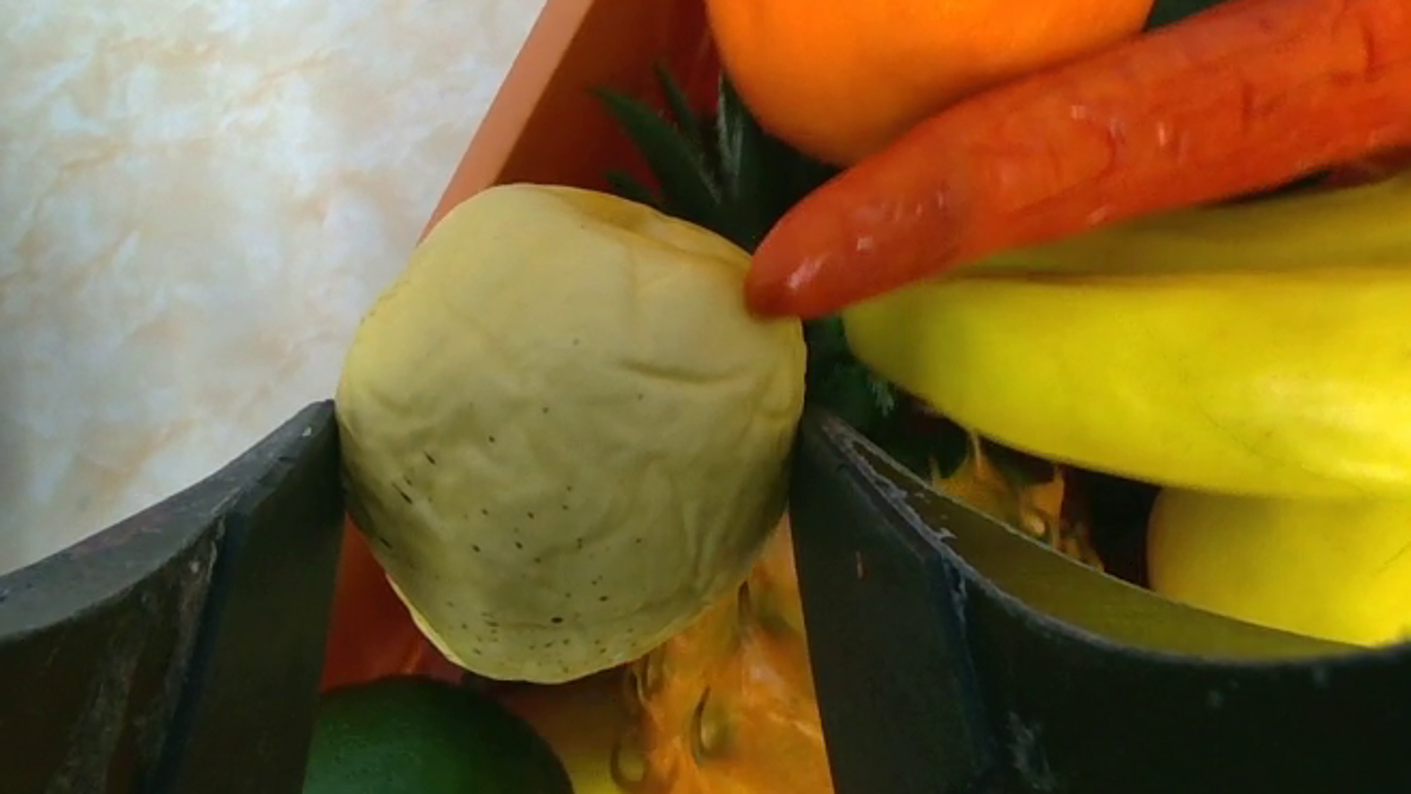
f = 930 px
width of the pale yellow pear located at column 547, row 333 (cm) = 6.4
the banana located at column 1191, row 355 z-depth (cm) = 12.4
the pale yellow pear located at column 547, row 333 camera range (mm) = 118
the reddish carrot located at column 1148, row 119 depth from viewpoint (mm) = 125
